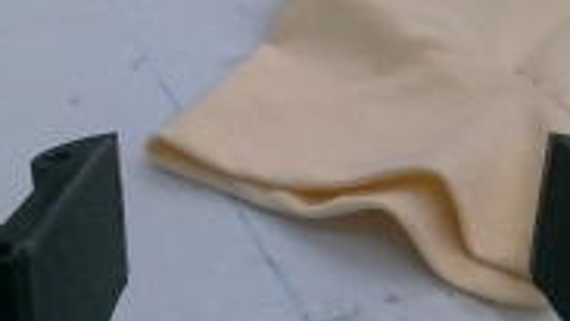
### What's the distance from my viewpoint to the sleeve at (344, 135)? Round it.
Maybe 23 cm.

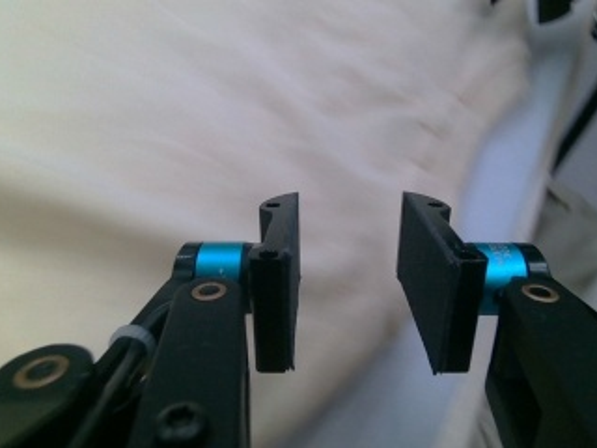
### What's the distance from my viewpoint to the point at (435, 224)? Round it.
Maybe 9 cm.

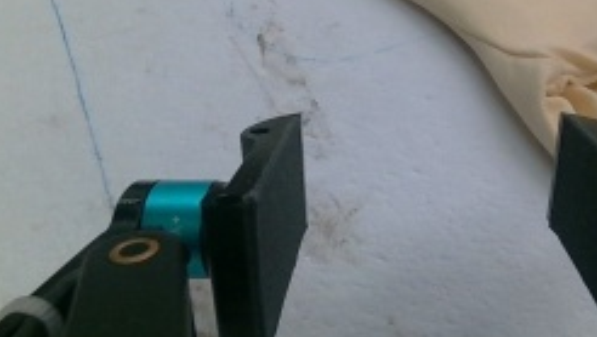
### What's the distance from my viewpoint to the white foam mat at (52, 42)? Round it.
Maybe 18 cm.

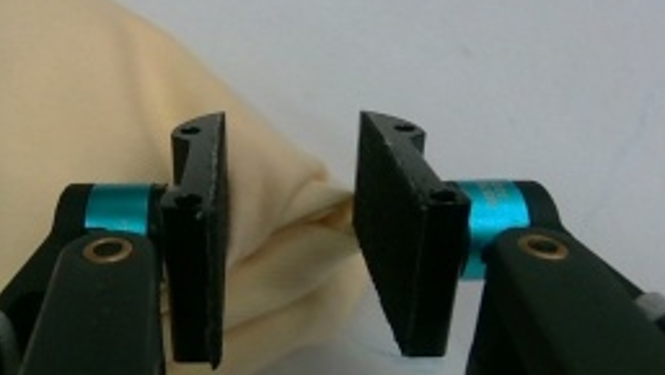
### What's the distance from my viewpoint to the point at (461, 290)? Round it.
Maybe 12 cm.

